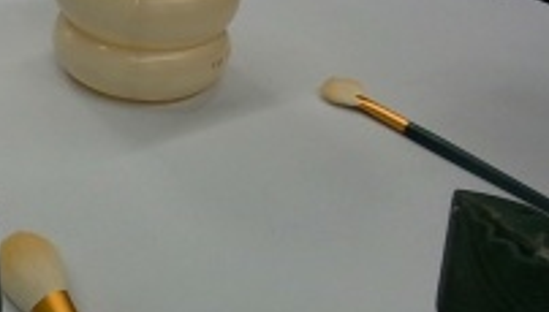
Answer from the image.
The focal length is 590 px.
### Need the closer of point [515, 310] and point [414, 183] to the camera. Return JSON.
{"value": "point [515, 310]"}

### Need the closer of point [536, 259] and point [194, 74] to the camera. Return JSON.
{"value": "point [536, 259]"}

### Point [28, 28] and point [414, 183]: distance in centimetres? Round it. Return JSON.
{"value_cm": 25}

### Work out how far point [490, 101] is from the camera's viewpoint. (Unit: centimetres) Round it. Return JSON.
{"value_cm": 41}

